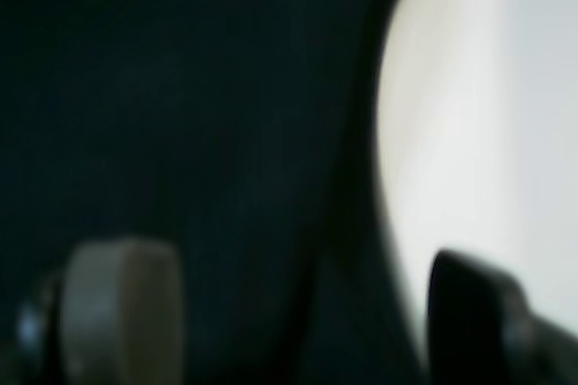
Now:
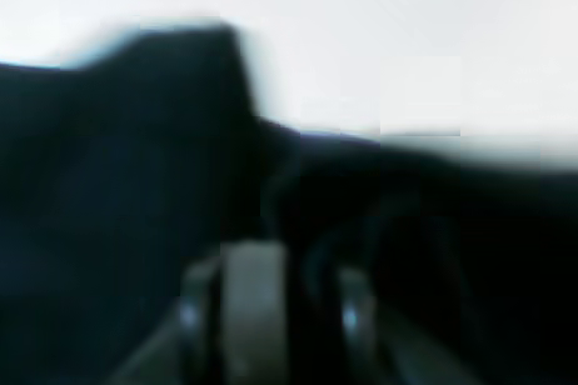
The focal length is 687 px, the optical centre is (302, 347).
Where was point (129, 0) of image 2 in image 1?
out of view
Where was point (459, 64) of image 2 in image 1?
out of view
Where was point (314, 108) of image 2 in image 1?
out of view
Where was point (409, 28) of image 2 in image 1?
out of view
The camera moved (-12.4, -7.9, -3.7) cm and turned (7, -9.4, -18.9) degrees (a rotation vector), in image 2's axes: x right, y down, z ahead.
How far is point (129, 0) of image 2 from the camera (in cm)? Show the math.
In image 1: out of view, so can't triangulate
Depth by eye ≈ 23.3 cm
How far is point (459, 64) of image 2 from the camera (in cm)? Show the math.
In image 1: out of view, so can't triangulate
Depth by eye ≈ 23.6 cm
